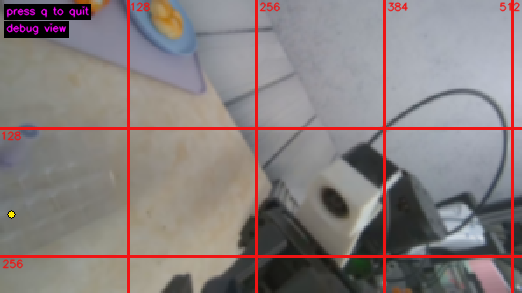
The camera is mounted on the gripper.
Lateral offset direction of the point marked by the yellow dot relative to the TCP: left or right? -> left
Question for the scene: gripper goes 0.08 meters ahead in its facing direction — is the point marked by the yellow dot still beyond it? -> yes
